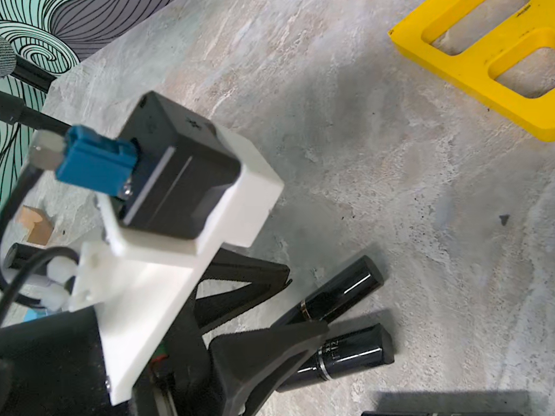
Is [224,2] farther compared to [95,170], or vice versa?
[224,2]

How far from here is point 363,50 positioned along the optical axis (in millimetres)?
246

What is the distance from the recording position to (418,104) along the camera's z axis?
21.7cm

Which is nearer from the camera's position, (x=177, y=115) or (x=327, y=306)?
(x=177, y=115)

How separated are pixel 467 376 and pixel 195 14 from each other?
15.50 inches

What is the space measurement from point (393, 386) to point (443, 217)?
9.1 cm

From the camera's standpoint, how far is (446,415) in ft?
0.563

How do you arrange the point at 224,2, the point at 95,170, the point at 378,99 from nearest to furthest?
the point at 95,170
the point at 378,99
the point at 224,2

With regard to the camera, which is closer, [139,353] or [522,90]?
[139,353]

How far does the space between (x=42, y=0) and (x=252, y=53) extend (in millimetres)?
466

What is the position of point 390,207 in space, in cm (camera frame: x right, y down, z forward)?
(6.9, -0.1, 21.9)

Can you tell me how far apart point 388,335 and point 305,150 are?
128mm

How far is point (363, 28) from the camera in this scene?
24.9cm

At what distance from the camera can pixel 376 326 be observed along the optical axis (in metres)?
0.200

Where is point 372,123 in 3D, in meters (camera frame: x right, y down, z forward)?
(0.063, -0.052, 0.234)

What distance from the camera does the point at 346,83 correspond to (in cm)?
25.0

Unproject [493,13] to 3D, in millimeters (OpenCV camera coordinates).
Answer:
(124, -104, 197)

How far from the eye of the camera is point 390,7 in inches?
9.35

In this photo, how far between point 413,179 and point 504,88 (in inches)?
2.51

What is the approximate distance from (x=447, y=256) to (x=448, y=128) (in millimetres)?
68

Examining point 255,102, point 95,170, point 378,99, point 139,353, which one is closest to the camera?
point 95,170

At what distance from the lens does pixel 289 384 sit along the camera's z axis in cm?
22.5

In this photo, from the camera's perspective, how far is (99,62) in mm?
543
